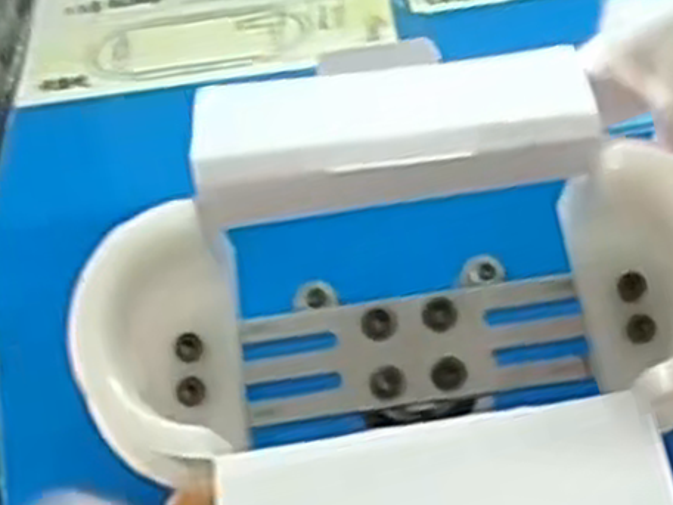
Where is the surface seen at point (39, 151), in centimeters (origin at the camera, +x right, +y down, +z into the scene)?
(-9.1, -3.1, 36.1)

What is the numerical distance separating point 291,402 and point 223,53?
157 millimetres

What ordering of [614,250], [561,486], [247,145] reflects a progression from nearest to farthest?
[561,486] → [247,145] → [614,250]

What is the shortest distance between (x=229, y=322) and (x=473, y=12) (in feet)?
0.56

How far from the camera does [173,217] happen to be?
229 mm

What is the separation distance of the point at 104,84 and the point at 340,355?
154mm

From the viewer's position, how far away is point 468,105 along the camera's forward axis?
23.5 cm

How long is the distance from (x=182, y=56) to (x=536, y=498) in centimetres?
23.5

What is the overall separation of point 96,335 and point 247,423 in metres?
0.07

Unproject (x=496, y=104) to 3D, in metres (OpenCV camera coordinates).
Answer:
(0.033, -0.030, 0.234)

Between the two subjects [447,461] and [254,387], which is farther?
[254,387]

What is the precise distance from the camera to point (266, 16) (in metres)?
0.40

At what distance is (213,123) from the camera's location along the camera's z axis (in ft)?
0.77

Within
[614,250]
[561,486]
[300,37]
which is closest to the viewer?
[561,486]

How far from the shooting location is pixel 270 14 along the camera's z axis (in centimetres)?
40.5

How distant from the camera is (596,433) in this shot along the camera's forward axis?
208 millimetres

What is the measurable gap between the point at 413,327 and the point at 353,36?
0.14m

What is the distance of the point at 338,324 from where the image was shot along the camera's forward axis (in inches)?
11.04

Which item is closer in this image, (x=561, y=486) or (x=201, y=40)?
(x=561, y=486)

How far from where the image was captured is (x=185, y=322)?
0.877ft

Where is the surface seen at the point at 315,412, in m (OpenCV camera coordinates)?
(-0.005, 0.039, 0.277)

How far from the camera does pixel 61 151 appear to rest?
362mm

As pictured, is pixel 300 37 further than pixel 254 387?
Yes
